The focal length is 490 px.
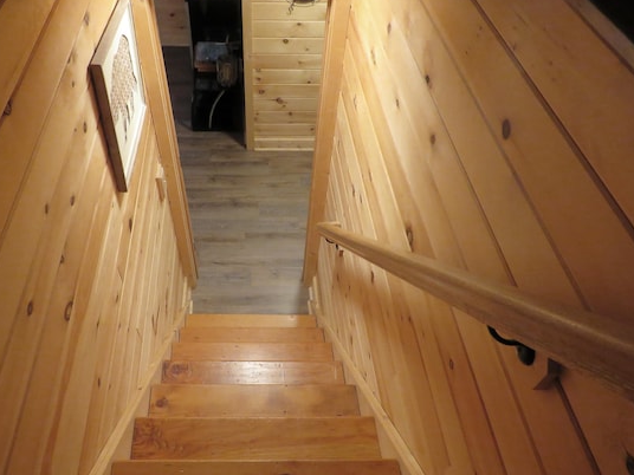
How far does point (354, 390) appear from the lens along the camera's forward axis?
2193 mm

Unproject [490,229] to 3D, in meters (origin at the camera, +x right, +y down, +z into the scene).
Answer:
(0.32, -0.01, 0.93)

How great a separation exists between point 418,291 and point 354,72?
1197mm

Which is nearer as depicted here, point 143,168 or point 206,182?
point 143,168

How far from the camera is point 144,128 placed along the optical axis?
2206 millimetres

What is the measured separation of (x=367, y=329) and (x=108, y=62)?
4.51ft

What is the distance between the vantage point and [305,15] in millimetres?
4178

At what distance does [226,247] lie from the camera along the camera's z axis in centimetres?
428

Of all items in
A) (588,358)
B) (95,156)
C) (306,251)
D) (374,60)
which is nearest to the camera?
(588,358)

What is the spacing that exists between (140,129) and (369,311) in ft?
3.90

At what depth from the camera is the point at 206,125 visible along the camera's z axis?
5.33 m

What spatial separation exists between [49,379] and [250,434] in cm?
86

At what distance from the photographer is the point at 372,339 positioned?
6.48 feet

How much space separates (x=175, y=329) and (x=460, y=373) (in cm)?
233

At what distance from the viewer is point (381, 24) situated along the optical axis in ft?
5.51

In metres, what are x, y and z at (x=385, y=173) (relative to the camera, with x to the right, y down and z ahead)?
(0.23, -0.22, 1.68)

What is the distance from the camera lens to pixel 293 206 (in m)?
4.69

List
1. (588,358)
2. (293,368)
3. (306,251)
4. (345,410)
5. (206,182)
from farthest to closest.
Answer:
1. (206,182)
2. (306,251)
3. (293,368)
4. (345,410)
5. (588,358)

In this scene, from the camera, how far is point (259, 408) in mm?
2093

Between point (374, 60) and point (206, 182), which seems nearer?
point (374, 60)

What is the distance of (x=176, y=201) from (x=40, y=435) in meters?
2.12

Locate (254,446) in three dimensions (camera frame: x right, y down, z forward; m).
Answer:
(-0.22, 0.74, 1.72)
